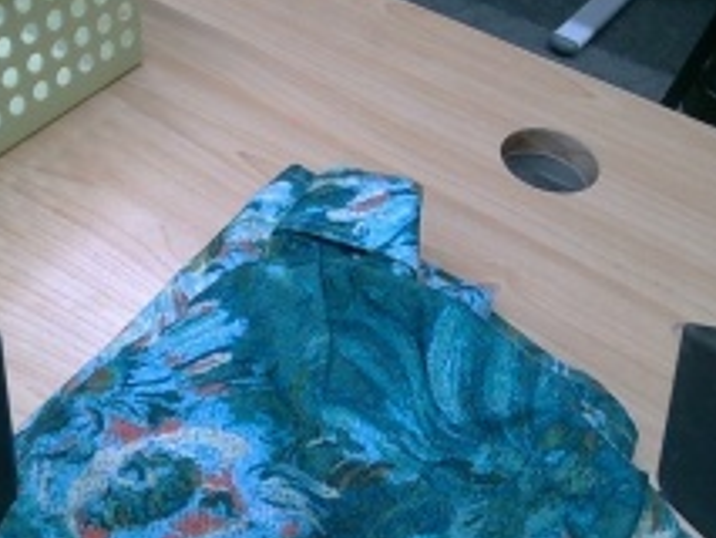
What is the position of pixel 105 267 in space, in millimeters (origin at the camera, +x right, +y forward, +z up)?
(-109, 305, 1)

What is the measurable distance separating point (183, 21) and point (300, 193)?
18.2 cm

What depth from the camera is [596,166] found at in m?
0.394

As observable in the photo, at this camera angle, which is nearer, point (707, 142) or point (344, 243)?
point (344, 243)

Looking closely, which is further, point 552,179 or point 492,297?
point 552,179

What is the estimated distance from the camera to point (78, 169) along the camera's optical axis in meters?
0.342

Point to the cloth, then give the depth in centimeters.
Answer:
[347,472], 24.1 centimeters

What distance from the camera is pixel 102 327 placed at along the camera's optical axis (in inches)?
11.23

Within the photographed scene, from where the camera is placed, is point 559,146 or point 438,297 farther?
point 559,146

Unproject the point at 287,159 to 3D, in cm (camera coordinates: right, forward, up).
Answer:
(-3.6, 36.6, 5.4)

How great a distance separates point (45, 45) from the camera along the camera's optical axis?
1.071 feet

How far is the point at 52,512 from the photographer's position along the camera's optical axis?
0.206 meters

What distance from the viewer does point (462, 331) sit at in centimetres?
25.3

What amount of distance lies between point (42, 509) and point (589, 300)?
238 mm

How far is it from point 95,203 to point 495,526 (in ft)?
0.727

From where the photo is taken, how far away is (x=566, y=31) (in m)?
1.702

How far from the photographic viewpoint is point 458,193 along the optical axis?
1.201 ft

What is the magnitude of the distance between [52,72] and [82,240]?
9.0cm
